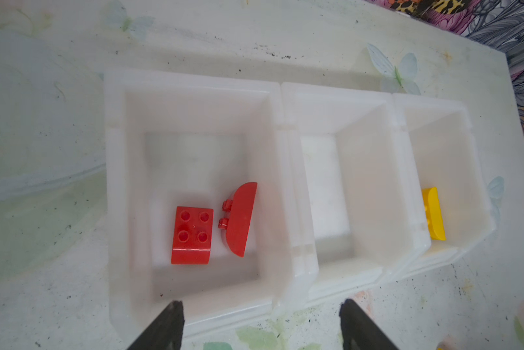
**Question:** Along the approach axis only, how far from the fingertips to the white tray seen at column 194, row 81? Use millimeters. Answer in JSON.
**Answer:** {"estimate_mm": 107}

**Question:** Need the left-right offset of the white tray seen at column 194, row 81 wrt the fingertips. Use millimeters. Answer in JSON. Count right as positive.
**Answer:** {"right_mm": -48}

